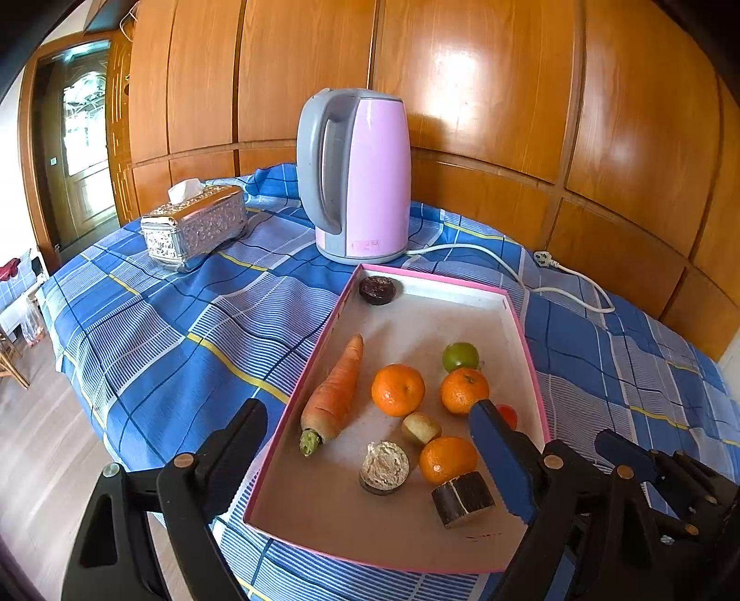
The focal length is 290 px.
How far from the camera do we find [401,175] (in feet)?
1.131

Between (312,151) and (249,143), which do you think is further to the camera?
(249,143)

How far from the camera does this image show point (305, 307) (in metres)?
0.316

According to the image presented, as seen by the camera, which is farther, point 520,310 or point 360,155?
point 520,310

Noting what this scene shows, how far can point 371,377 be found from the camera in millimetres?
243

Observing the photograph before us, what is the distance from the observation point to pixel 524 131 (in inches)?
14.51

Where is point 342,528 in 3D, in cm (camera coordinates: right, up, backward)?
(-1.6, -12.9, -14.3)

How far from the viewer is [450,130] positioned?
0.425m

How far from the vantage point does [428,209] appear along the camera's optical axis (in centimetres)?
50.9

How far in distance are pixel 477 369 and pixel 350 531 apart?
0.550 ft

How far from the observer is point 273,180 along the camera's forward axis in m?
0.611

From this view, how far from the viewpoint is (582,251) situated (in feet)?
1.443

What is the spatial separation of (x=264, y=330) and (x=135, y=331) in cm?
17.6

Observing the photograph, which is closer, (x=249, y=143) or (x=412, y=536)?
(x=412, y=536)

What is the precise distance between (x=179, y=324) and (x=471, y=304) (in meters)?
0.356

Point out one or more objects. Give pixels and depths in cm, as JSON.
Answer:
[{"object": "pink kettle", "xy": [356, 175], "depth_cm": 31.8}, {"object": "pink-rimmed tray", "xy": [504, 302], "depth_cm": 31.1}, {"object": "carrot", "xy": [335, 393], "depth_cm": 19.7}, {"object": "silver tissue box", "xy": [194, 227], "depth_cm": 36.2}, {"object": "small brownish fruit", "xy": [420, 428], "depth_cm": 18.4}, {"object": "green fruit", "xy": [459, 356], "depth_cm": 23.0}]

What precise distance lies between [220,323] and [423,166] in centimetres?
45.8

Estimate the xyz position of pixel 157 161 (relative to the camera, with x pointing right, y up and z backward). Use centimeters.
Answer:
(-79.5, 60.8, -72.2)
